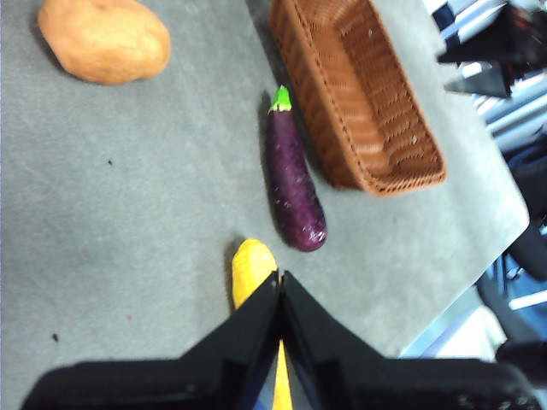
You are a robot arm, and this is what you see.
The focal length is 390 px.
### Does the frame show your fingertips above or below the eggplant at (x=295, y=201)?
In the frame, the fingertips are below the eggplant at (x=295, y=201).

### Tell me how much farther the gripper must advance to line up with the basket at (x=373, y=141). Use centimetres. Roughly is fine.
40 centimetres.

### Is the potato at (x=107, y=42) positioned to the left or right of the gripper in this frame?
Left.

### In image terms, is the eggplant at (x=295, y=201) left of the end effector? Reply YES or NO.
NO.

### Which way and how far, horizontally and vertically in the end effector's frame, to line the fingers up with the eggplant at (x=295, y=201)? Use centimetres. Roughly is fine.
1 centimetre right, 5 centimetres down.

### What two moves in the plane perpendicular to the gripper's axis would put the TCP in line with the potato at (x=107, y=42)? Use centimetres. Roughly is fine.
The gripper should go 11 centimetres left and 8 centimetres up.

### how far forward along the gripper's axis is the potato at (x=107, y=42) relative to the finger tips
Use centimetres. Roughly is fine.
17 centimetres.

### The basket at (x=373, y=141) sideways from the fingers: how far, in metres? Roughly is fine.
0.12 metres right.

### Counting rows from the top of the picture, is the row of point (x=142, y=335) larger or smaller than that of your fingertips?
The row number is larger for point (x=142, y=335).

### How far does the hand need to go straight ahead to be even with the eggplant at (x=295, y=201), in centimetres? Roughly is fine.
21 centimetres.

